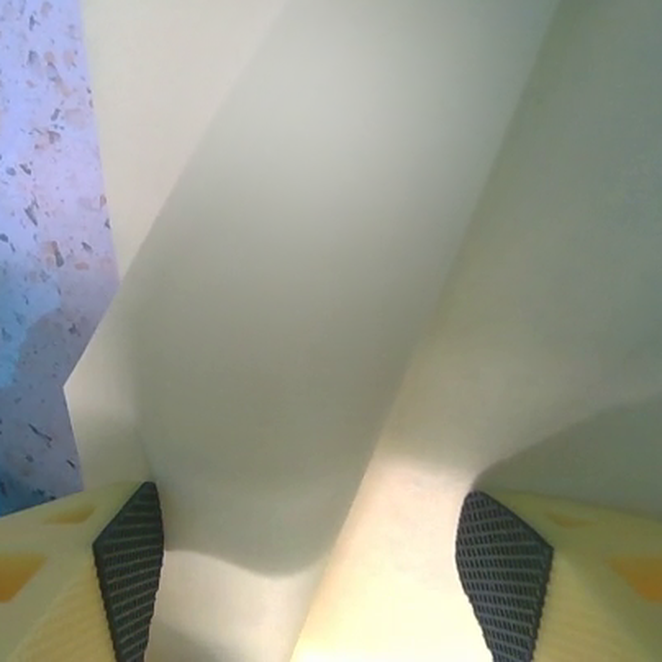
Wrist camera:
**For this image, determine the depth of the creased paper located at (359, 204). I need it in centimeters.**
7.6 cm

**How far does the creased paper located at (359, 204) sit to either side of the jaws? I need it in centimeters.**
0.4 cm right

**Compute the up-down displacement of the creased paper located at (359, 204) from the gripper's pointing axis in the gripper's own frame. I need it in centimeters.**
4.6 cm up

